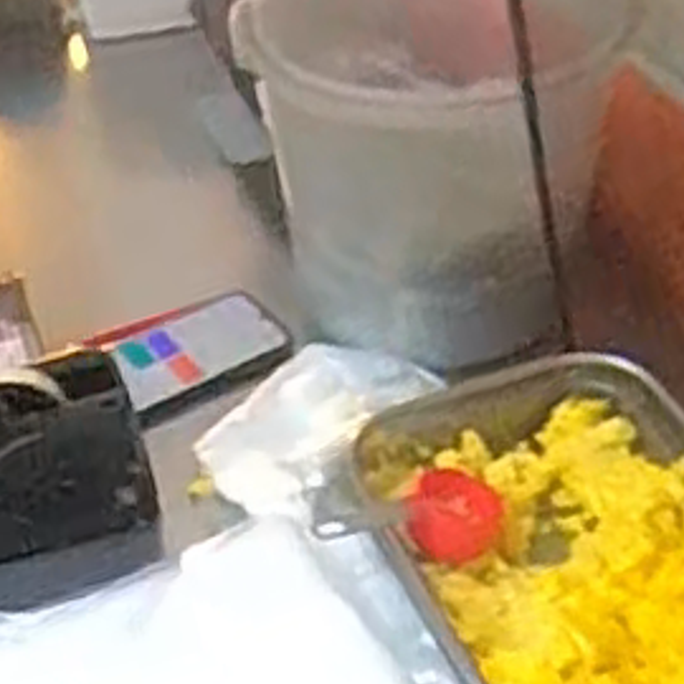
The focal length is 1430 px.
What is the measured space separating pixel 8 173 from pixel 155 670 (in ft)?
2.66

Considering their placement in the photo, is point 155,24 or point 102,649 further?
point 155,24

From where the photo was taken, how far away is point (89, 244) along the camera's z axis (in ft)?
5.15

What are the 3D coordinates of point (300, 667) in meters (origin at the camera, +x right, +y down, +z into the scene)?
(-0.023, 0.179, 0.779)

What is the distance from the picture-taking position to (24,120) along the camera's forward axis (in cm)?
142.3

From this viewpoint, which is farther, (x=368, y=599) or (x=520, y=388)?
(x=520, y=388)

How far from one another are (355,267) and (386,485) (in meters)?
0.18

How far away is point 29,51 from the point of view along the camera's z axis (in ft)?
4.52

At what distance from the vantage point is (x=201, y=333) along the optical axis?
102.4 cm

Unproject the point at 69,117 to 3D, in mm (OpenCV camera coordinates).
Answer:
(-267, -219, 1421)

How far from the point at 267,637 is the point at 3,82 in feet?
2.57

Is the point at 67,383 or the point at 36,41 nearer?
the point at 67,383

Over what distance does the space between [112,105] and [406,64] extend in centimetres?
46.8

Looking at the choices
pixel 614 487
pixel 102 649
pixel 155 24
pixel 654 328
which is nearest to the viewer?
pixel 102 649

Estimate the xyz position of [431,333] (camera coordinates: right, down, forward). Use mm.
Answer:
(61, -6, 981)

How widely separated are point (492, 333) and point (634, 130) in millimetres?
161

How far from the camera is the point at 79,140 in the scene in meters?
1.45

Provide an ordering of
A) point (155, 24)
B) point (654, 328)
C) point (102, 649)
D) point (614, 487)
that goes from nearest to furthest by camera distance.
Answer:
1. point (102, 649)
2. point (614, 487)
3. point (654, 328)
4. point (155, 24)

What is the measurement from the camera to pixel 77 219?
1.54 metres

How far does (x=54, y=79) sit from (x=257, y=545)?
2.360 feet

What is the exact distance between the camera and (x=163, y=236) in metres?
1.57

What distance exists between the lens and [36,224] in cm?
154.5

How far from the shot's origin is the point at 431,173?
2.896ft
